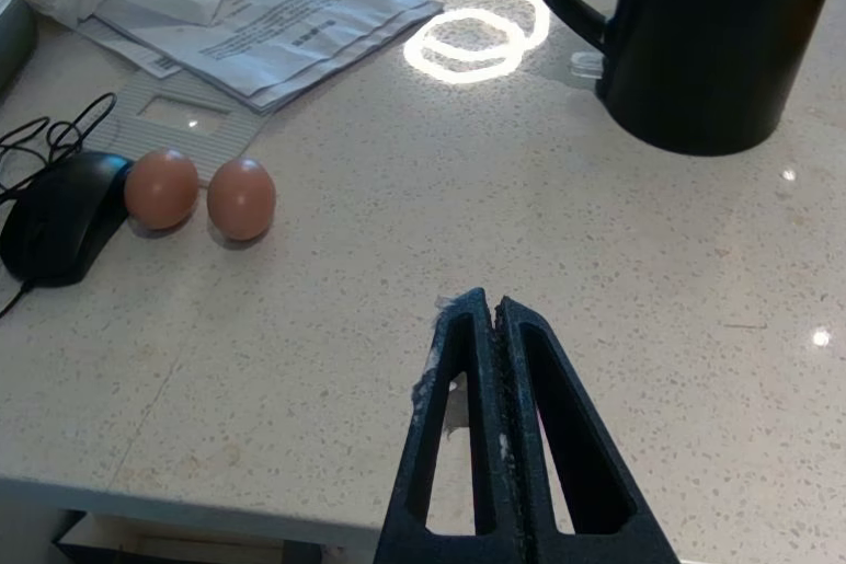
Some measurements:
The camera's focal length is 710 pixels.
[request] Output the position of the egg relative to the camera: x, y, z in cm, axes x right, y down, z forward.
[reply] (-11.8, -10.4, 45.5)
[request] Where is the black kettle located with respect to the camera? Answer as x, y, z in cm, with axes x right, y down, z forward.
[reply] (18.0, -20.2, 45.6)
